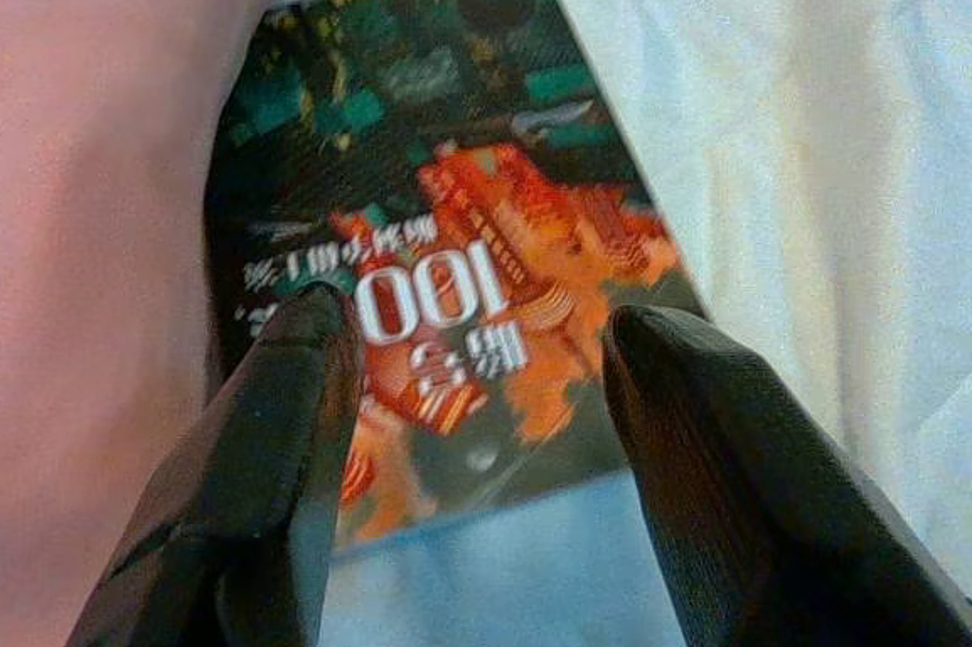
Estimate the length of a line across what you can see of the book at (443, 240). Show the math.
Actual span ≈ 14.2 cm
Endpoints: (216, 313), (640, 177)
Span in the image = √((640 − 216)² + (313 − 177)²) = 445 px
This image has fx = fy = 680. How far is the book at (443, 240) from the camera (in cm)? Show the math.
Depth = focal length × actual span / span in the image = 680 × 14.2 / 445 = 21.7 cm
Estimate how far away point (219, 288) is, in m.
0.219
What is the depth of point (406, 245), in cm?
21.8
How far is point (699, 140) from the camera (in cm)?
22.7
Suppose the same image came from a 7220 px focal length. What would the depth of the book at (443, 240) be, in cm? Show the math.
Depth = focal length × actual span / span in the image = 7220 × 14.2 / 445 = 230.4 cm
